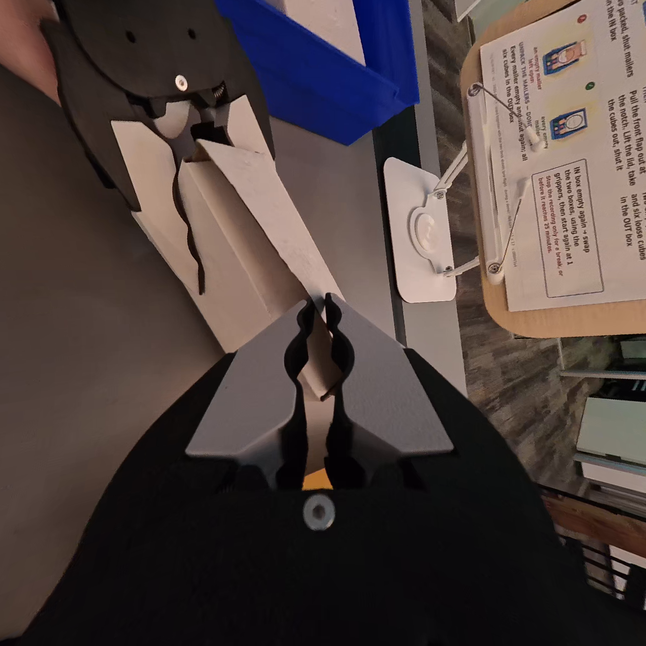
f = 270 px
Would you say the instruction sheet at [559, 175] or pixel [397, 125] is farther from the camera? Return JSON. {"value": "pixel [397, 125]"}
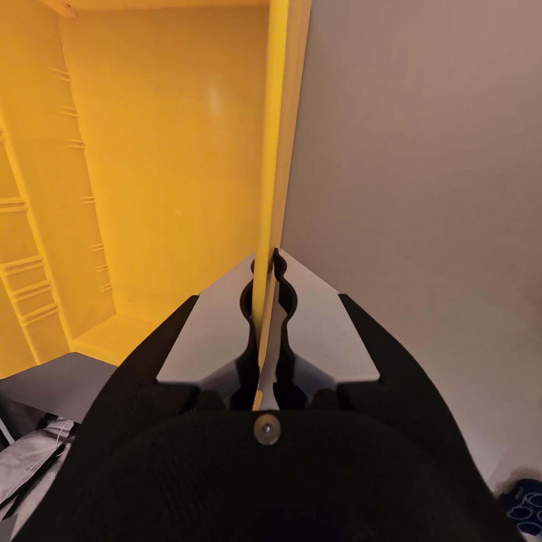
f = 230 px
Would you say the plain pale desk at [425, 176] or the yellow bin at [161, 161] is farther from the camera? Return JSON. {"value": "yellow bin"}
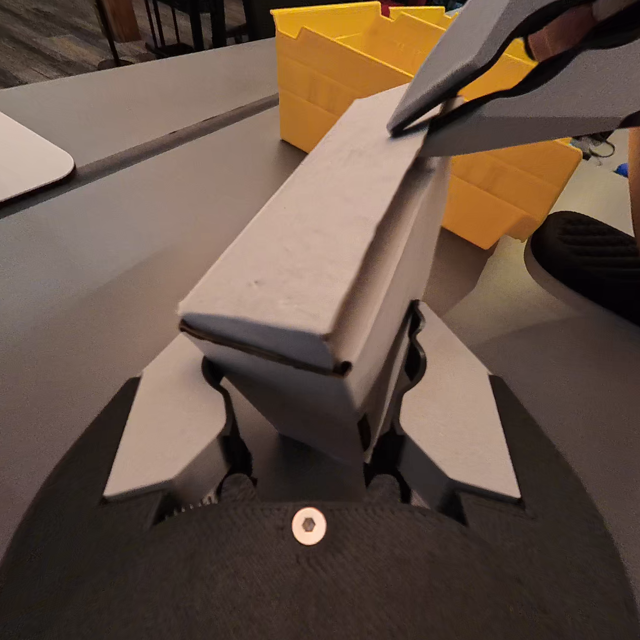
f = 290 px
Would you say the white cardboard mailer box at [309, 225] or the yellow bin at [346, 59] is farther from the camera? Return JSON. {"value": "yellow bin"}
